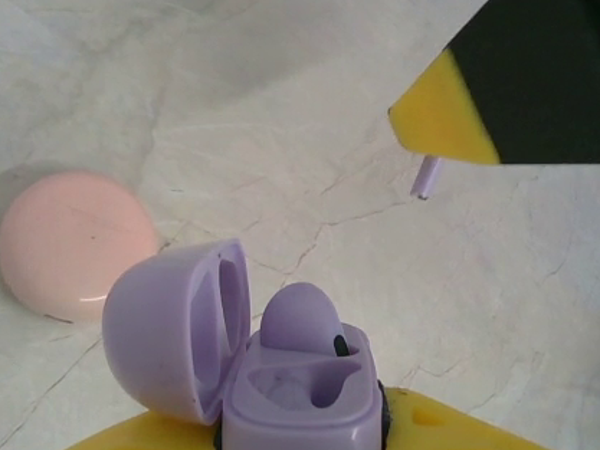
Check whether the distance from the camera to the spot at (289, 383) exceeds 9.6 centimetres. No.
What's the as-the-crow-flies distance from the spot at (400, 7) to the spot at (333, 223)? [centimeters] Somewhere around 19.0 centimetres.
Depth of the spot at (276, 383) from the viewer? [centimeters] The camera is 7.3 centimetres from the spot at (276, 383).
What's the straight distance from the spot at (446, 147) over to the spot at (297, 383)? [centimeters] About 11.1 centimetres apart.
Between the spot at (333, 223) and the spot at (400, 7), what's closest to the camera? Should be the spot at (333, 223).
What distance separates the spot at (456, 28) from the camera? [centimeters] Approximately 42.4 centimetres.
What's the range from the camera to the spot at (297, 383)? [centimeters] Approximately 7.4 centimetres.
